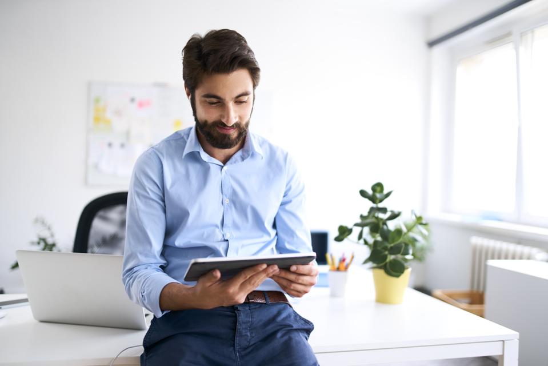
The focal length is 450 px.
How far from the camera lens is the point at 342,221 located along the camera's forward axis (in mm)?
4199

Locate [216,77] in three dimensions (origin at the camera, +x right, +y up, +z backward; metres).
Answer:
(-0.17, 0.31, -1.31)

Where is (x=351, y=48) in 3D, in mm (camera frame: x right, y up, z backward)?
(728, 1261, -4203)

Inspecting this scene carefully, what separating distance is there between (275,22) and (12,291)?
3.15 meters

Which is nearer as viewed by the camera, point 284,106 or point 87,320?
point 87,320

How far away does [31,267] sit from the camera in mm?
1239

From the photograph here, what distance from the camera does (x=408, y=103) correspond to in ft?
14.2

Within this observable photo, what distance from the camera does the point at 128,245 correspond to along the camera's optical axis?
1.22 m

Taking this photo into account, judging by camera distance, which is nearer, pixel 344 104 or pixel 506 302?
pixel 506 302

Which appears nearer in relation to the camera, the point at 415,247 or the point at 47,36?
the point at 415,247

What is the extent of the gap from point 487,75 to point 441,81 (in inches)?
21.0

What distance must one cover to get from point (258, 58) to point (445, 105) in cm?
185

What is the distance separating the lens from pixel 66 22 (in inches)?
145

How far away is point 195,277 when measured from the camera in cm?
103

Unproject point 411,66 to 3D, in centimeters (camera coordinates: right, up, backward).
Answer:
(133, 113, -434)

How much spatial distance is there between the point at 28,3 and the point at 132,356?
355cm

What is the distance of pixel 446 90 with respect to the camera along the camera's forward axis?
431 cm

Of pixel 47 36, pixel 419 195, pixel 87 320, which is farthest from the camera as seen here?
pixel 419 195

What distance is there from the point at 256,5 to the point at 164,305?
3435 millimetres

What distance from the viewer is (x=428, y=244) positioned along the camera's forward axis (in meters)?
4.06

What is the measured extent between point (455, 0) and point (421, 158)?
1441 millimetres

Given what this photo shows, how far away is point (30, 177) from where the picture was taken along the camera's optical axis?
3.66m

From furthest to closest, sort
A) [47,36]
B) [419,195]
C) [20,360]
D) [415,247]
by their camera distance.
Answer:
[419,195]
[47,36]
[415,247]
[20,360]
